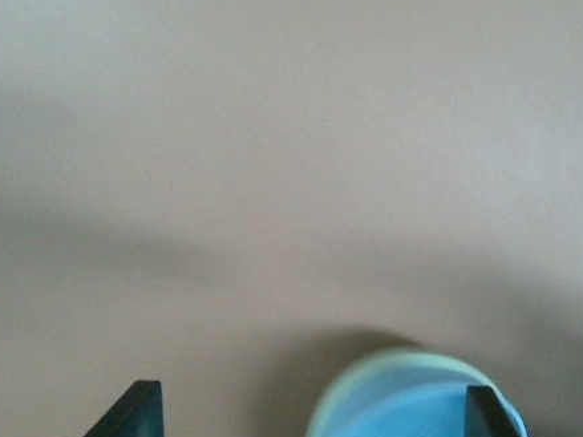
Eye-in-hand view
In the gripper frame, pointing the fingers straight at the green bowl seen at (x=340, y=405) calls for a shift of 0.3 in to the right and 2.4 in down.
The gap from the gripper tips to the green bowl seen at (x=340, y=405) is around 5.8 in.
